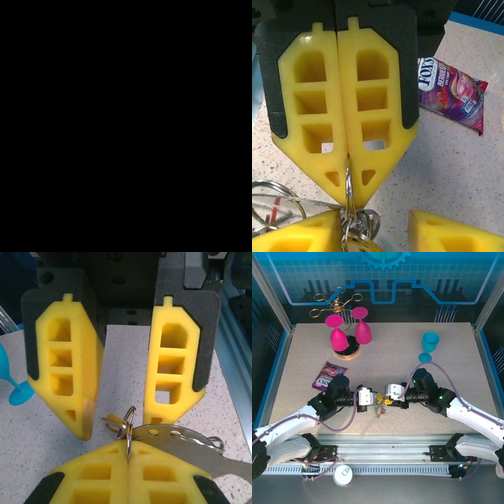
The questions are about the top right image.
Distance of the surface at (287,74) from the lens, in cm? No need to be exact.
I'd say 8 centimetres.
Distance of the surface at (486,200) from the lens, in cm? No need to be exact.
I'd say 35 centimetres.
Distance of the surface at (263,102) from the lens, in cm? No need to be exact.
I'd say 32 centimetres.
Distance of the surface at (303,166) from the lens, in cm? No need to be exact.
I'd say 8 centimetres.
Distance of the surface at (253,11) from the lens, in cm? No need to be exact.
I'd say 9 centimetres.
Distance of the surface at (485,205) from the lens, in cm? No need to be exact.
I'd say 34 centimetres.
